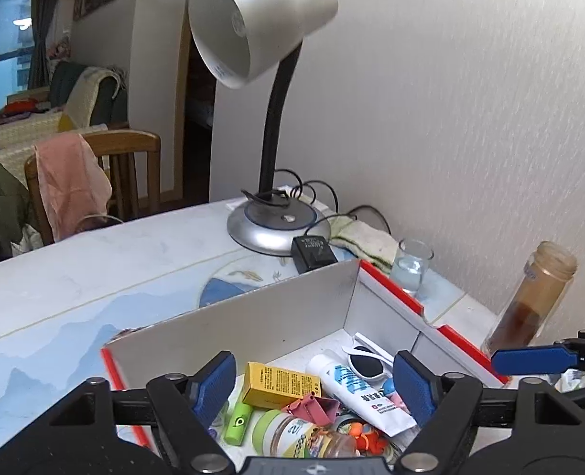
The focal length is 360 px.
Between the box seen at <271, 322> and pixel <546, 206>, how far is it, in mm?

468 mm

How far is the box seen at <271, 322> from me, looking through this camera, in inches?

14.0 in

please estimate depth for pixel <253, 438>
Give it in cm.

27.3 cm

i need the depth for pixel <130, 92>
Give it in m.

1.782 m

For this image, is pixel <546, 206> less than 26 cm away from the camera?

no

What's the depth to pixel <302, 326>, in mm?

392 mm

